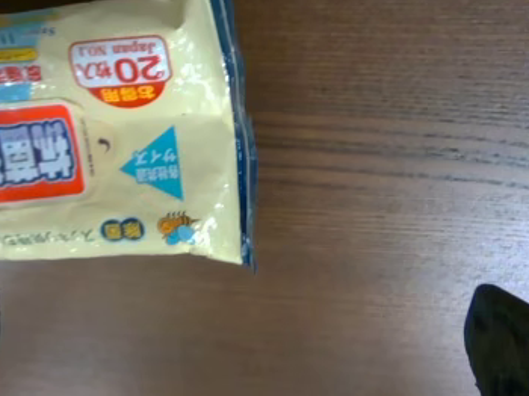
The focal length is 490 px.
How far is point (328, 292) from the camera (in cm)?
25.5
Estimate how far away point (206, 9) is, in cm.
19.0
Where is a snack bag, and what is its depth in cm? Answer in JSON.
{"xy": [55, 120], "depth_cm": 20.7}
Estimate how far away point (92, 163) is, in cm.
21.7
